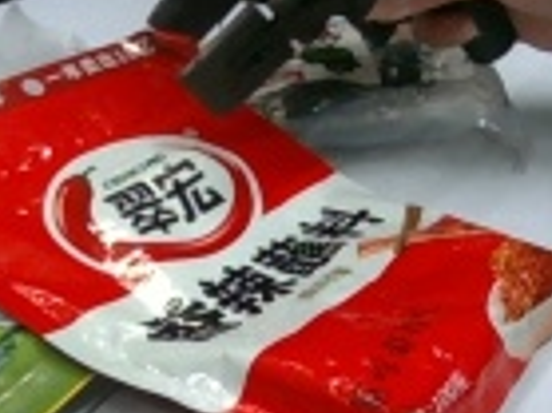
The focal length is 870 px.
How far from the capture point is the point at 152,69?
0.355 meters

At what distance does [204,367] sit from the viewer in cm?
23.2

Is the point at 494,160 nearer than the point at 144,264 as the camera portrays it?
No

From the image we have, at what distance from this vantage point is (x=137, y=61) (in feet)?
1.166

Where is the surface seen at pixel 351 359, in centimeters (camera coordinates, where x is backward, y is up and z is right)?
(-22.5, -4.1, 2.0)

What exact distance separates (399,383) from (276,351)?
0.117 feet

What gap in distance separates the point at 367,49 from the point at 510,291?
20.0 cm

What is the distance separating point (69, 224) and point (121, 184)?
30 mm

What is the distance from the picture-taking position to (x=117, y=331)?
0.249 m

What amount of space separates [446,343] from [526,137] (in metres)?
0.215

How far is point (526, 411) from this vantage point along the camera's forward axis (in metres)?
0.246

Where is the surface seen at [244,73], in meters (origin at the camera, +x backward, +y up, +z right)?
(-0.310, 0.046, -0.011)

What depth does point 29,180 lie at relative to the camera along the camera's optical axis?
0.296 m

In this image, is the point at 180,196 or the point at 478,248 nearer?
the point at 478,248

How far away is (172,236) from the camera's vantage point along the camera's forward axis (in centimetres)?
29.6

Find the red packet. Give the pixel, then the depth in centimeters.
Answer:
[252, 275], 28.4 centimeters

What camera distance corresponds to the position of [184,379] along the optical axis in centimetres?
23.1
